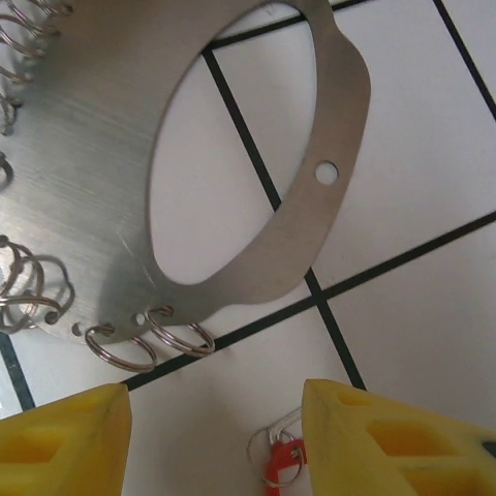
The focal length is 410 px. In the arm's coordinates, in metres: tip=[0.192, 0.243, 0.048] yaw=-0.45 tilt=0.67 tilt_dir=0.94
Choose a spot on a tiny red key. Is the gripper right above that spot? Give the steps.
Tiny red key: at (281, 462)
Going straight down, the gripper lands at: (197, 382)
Gap right in the picture ≈ 0.026 m
Gap up in the picture ≈ -0.025 m
Picture right, in the arm's axes = (cos(yaw), sin(yaw)) = (cos(-0.45), sin(-0.45)) = (0.900, -0.435)
Picture up, in the arm's axes = (-sin(yaw), cos(yaw)) = (0.435, 0.900)
Move = gap right * picture right + gap up * picture up = 0.026 * (0.900, -0.435) + (-0.025) * (0.435, 0.900) = (0.013, -0.034) m
New position = tip + move = (0.192, 0.243) + (0.013, -0.034) = (0.205, 0.209) m
Length of the move = sqrt(0.013^2 + (-0.034)^2) = 0.036 m
Lined up (within 0.02 m)? 0.036 >= 0.02, so no
